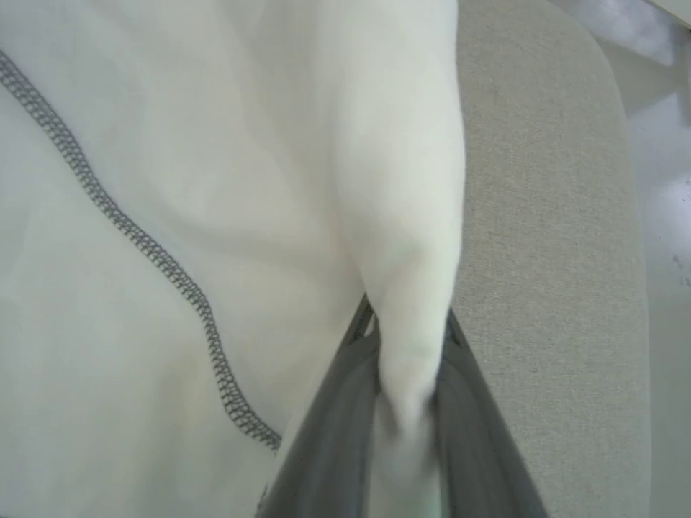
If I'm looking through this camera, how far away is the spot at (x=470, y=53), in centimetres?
22 cm
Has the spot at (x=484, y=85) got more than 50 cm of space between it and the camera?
No
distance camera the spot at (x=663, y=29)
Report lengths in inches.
37 in
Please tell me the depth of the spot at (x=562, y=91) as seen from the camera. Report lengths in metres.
0.24 m
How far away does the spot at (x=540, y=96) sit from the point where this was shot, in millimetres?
227 mm
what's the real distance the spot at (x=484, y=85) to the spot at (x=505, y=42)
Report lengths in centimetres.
5 cm
